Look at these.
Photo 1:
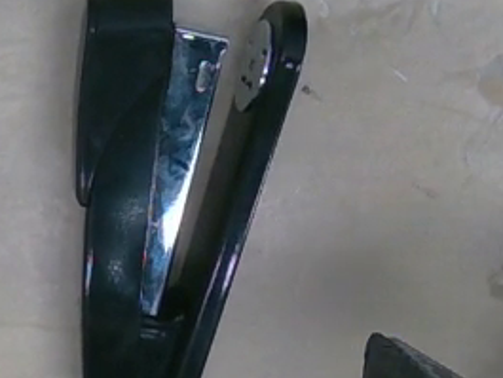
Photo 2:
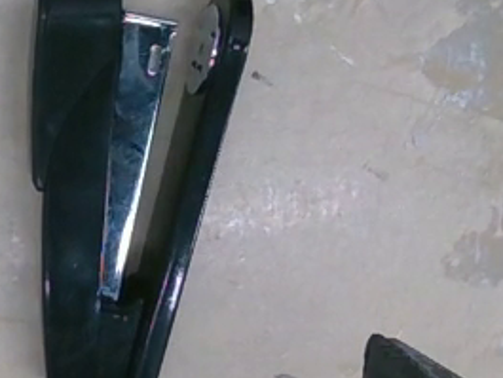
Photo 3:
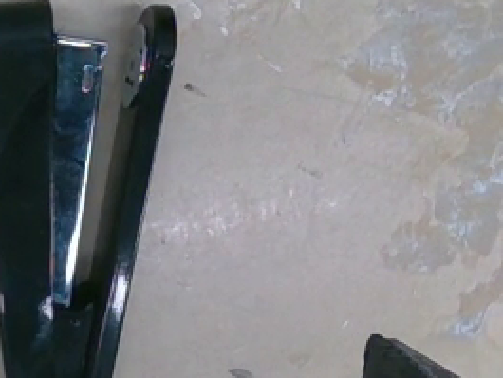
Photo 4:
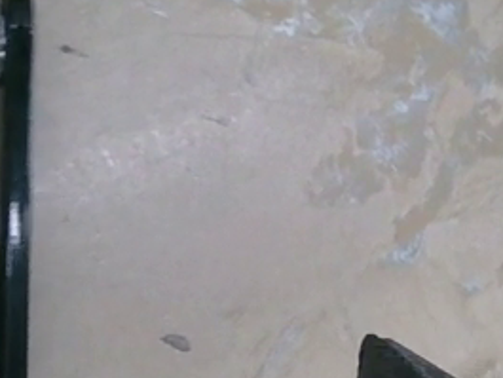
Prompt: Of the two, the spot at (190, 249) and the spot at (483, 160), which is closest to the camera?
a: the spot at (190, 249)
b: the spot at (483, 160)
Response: a: the spot at (190, 249)

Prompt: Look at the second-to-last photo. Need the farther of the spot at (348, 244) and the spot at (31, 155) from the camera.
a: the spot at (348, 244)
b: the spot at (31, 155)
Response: a: the spot at (348, 244)

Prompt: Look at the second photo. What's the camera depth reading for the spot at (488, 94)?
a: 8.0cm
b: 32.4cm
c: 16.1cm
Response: b: 32.4cm

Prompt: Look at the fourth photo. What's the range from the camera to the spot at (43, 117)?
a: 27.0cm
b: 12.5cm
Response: a: 27.0cm

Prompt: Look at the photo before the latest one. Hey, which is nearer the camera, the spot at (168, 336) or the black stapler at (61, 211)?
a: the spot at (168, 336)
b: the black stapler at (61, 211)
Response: b: the black stapler at (61, 211)

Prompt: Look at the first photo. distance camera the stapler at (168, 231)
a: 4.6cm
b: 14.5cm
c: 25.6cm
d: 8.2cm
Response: c: 25.6cm

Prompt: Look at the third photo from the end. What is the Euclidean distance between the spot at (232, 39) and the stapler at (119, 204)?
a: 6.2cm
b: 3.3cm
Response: a: 6.2cm

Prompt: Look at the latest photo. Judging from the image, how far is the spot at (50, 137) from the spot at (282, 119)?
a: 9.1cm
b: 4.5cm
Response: a: 9.1cm

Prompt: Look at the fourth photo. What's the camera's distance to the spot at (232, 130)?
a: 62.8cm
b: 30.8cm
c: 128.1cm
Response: b: 30.8cm

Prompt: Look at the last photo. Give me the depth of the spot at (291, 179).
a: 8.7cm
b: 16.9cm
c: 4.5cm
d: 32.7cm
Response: d: 32.7cm

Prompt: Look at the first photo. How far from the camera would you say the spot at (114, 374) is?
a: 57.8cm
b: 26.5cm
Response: b: 26.5cm

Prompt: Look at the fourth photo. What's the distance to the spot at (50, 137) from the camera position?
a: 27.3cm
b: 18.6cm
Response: a: 27.3cm

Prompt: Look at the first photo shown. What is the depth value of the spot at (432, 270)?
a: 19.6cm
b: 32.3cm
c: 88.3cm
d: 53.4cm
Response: b: 32.3cm

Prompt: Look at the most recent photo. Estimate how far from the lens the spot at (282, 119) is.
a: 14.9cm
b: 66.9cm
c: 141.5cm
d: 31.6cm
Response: d: 31.6cm

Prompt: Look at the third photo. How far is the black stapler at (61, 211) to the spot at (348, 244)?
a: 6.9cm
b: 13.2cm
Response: b: 13.2cm

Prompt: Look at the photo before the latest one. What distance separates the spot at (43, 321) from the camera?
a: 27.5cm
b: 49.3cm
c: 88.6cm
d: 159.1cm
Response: a: 27.5cm

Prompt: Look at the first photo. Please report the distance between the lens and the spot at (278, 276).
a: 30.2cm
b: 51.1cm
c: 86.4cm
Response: a: 30.2cm

